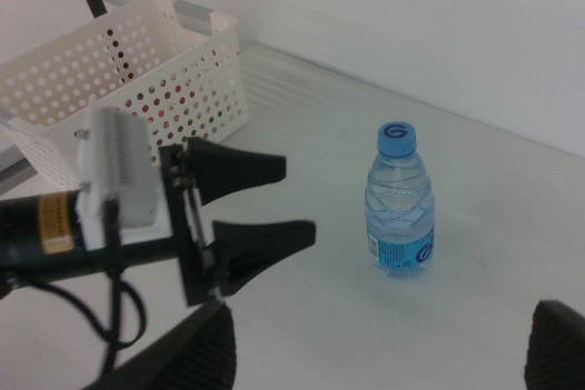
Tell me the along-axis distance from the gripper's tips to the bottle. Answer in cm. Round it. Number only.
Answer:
30
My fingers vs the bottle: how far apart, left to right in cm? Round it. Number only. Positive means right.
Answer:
3
